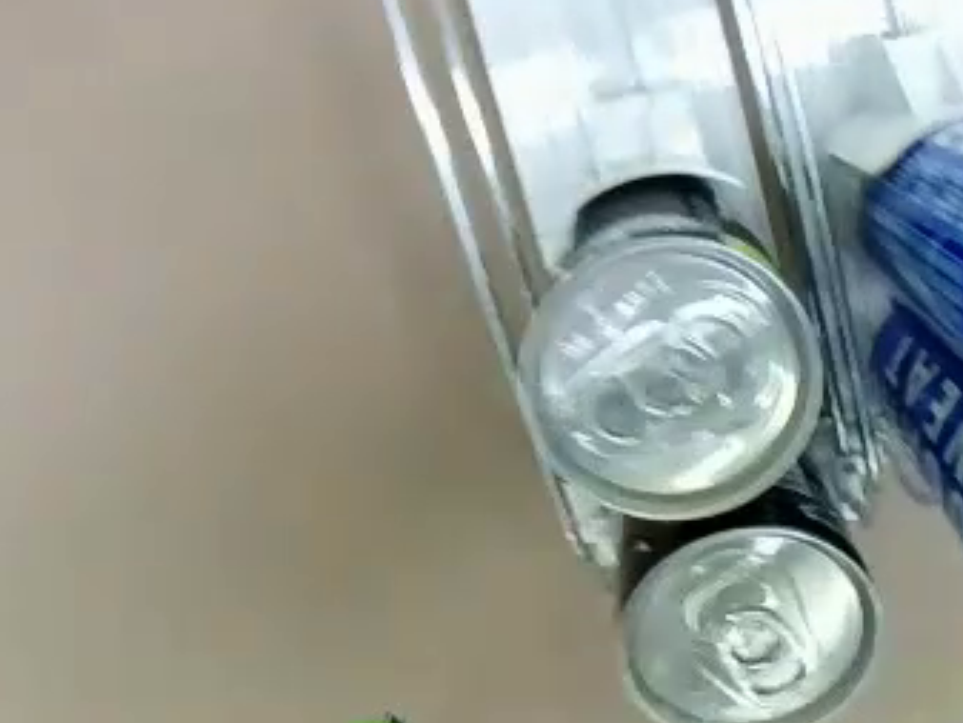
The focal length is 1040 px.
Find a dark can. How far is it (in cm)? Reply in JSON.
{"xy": [747, 601], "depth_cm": 19.6}
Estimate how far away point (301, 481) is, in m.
0.323
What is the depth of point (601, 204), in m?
0.228
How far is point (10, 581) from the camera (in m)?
0.337
